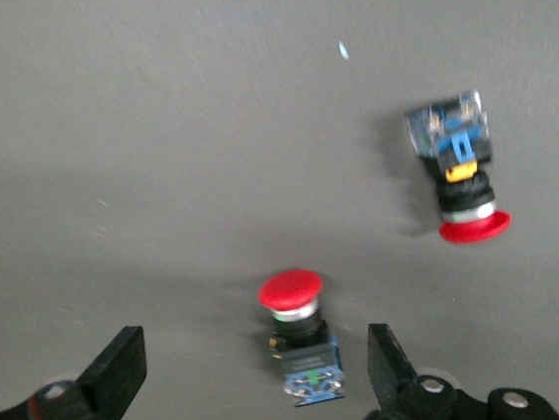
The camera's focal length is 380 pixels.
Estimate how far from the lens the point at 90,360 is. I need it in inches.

10.4 inches

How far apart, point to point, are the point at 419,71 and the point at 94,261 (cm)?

23.5 centimeters

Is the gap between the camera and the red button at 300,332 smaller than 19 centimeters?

no

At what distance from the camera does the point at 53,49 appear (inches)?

8.9 inches

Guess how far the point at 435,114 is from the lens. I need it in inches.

7.8 inches

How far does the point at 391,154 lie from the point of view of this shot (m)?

0.231 meters

